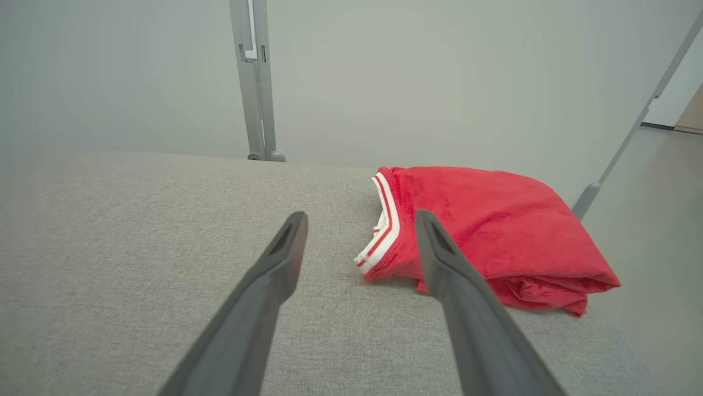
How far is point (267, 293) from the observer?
7.4 cm

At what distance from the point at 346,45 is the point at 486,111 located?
1.155 ft

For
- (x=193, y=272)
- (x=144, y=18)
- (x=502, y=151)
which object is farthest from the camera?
(x=502, y=151)

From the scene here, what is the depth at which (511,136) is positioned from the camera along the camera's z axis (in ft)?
2.135

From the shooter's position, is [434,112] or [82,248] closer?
[82,248]

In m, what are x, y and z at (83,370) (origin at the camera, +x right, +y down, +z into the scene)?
(-0.178, 0.114, 0.168)

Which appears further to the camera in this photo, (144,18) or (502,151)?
(502,151)

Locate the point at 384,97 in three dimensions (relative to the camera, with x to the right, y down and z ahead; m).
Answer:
(0.077, -0.228, 0.601)

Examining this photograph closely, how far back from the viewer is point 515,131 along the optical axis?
25.37 inches

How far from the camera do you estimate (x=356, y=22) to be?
52.6 centimetres

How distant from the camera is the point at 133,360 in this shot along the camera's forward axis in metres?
0.177

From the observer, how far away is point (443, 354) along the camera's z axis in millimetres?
204

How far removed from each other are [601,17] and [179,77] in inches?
34.42

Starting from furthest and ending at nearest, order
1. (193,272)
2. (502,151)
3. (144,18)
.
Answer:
(502,151)
(144,18)
(193,272)

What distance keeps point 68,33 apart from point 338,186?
68.1cm

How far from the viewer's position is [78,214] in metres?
0.280

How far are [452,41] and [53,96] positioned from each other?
908mm

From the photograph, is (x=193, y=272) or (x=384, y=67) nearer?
(x=193, y=272)

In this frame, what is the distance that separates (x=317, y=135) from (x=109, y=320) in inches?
20.76

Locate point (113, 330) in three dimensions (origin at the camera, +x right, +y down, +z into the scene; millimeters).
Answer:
(-174, 97, 190)

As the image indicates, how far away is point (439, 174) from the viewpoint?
298 mm

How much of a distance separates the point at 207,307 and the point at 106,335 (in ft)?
0.228

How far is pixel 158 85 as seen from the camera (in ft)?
1.916
